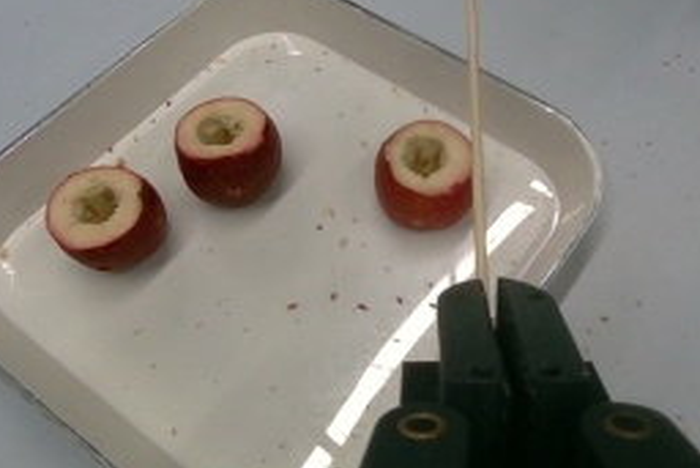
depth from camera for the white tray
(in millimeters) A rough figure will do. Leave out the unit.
162
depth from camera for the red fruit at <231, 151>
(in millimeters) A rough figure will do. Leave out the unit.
165
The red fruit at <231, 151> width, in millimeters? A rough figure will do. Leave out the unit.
28
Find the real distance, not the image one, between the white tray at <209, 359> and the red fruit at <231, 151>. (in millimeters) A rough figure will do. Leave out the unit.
58
